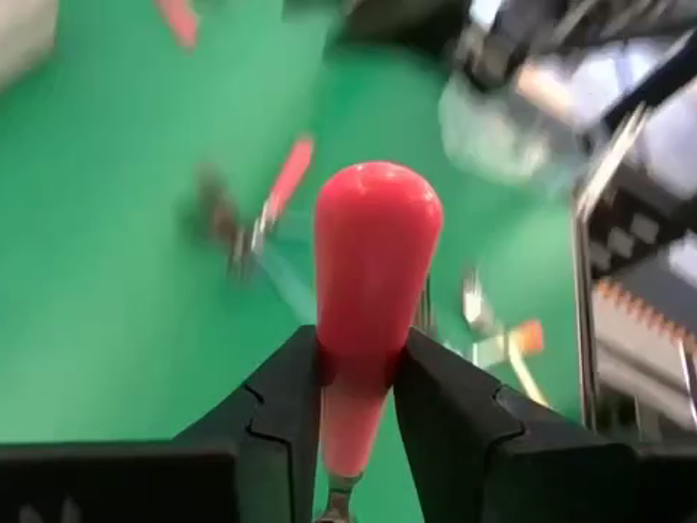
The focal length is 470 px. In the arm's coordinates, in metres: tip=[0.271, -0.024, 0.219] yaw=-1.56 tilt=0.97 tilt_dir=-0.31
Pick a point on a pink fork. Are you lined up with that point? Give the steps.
Pink fork: at (368, 276)
Where the gripper would land, going straight down: (176, 471)
Offset right in the image ~ -0.017 m, after correcting for the viewing angle (in raw pixels, the point is right of the landing spot)
Offset up in the image ~ -0.002 m
Image right, in the arm's axes = (cos(yaw), sin(yaw)) = (cos(-1.56), sin(-1.56)) = (0.011, -1.000)
Image up, in the arm's axes = (-sin(yaw), cos(yaw)) = (1.000, 0.011)
Move = offset right * image right + offset up * image up = -0.017 * (0.011, -1.000) + (-0.002) * (1.000, 0.011) = (-0.002, 0.017) m
Target = tip + move = (0.271, -0.024) + (-0.002, 0.017) = (0.269, -0.007) m
Distance to move = sqrt((-0.002)**2 + 0.017**2) = 0.017 m
Lined up (within 0.02 m)? 0.017 < 0.02, so yes
